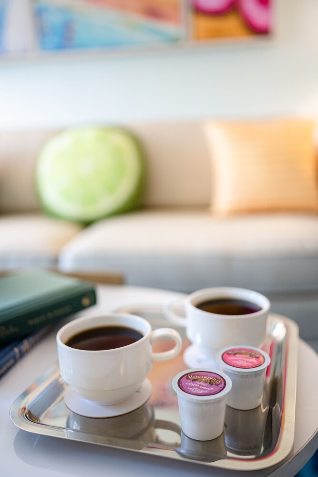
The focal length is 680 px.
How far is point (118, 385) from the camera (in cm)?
63.5
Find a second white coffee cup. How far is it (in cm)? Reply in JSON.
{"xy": [114, 362], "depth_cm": 63.1}
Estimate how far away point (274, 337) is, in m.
0.835
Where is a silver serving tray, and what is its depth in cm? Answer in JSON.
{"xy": [162, 409], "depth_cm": 65.9}
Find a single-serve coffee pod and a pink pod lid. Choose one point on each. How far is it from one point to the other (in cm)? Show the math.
Single-serve coffee pod: at (201, 402), depth ≈ 58.9 cm
Pink pod lid: at (201, 384), depth ≈ 61.5 cm
Gap across the image ≈ 1.0 cm
Depth gap = 61.5 - 58.9 = 2.6 cm
Total distance = sqrt(gap across the image^2 + depth gap^2) = sqrt(1.0^2 + 2.6^2) = 2.8 cm
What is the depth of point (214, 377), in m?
0.626
